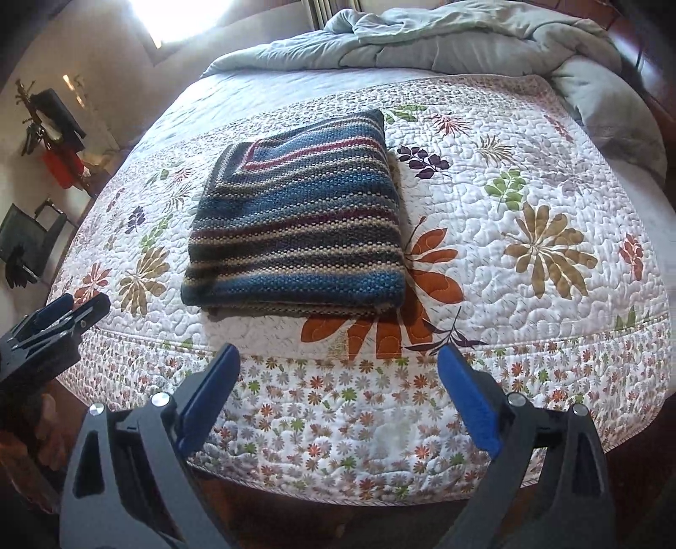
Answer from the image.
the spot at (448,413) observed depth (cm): 20
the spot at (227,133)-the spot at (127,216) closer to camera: spot at (127,216)
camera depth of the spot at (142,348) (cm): 29
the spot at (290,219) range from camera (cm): 25
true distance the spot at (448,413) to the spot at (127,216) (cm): 74
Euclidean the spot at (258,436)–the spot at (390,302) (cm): 19
